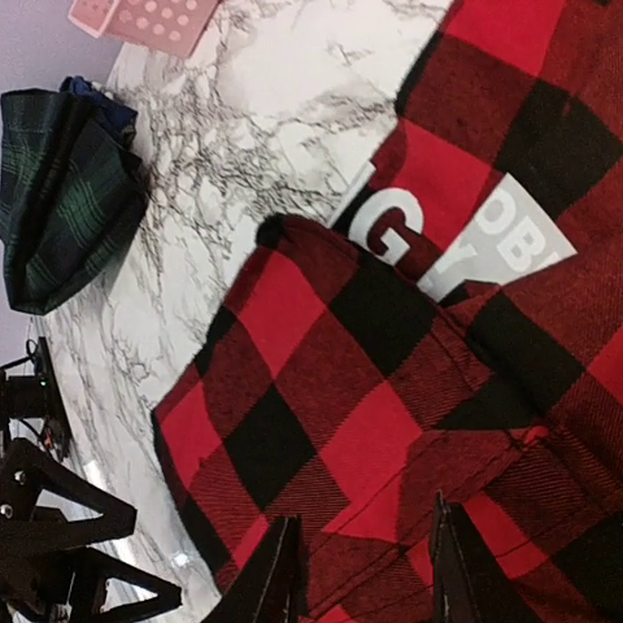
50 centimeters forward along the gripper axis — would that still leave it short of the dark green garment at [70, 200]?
No.
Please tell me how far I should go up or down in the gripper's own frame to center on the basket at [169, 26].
Up by 16.4 centimeters.
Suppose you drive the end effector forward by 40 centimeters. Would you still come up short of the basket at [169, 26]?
No.
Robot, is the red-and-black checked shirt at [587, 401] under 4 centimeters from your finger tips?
No.
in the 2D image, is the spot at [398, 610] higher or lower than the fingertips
Lower.
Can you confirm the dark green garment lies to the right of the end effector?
No.
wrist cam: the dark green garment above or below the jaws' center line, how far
Up by 2.9 centimeters.
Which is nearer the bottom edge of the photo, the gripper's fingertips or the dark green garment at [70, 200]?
The gripper's fingertips.
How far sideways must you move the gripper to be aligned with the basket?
Left by 14.3 centimeters.
